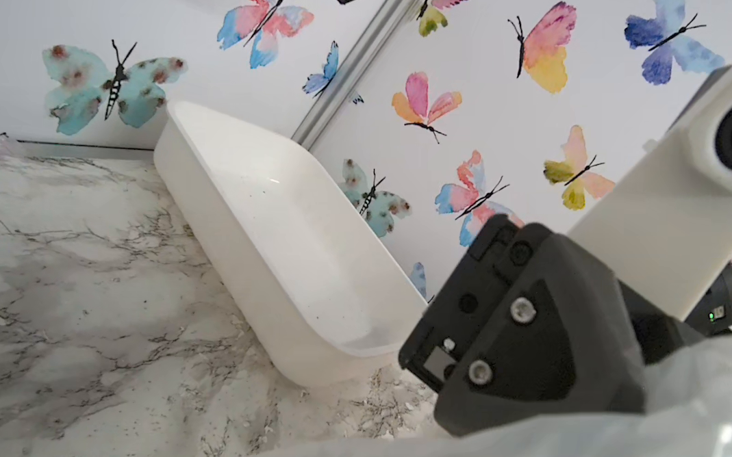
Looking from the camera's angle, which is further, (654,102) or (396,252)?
(396,252)

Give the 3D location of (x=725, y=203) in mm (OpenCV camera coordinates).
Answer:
(114, -7, 135)

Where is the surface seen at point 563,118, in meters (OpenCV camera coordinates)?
(0.314, -0.161, 0.709)

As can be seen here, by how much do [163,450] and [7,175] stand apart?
251 millimetres

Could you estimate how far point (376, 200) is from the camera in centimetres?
84.4

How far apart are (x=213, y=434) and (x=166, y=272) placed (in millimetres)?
157

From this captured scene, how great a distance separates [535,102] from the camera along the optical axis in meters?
0.723

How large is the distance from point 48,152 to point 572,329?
507mm

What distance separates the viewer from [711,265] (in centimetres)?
13.8

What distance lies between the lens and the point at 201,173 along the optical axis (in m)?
0.475

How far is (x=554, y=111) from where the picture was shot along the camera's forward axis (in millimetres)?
713

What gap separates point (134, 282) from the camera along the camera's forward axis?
0.406 m

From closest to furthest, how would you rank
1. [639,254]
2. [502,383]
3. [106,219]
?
[502,383] < [639,254] < [106,219]

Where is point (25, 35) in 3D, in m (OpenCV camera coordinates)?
(-0.271, -0.144, 0.413)

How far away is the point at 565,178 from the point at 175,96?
56.3cm

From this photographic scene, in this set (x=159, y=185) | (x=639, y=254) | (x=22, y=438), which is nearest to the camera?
(x=639, y=254)

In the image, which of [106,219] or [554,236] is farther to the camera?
[106,219]

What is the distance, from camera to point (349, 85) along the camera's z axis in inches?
32.32

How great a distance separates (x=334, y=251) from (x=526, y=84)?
1.293ft

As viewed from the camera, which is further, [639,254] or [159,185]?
[159,185]

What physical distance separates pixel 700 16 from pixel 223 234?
69.4 cm

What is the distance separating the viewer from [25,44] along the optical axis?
41.7cm

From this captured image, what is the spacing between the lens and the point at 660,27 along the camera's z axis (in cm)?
64.7
